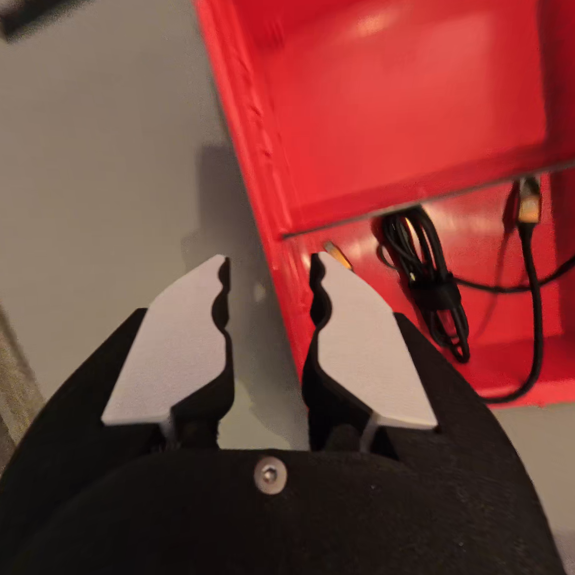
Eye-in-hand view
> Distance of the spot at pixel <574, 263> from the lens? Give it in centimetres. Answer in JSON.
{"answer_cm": 19.2}
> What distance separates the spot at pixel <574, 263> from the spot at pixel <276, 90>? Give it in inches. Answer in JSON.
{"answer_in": 9.3}
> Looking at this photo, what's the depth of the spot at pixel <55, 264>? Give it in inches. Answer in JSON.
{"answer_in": 10.9}
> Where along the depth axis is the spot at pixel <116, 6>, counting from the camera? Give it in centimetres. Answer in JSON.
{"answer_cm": 20.7}
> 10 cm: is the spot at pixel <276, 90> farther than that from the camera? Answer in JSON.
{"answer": true}
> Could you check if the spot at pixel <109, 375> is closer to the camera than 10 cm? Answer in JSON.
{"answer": true}
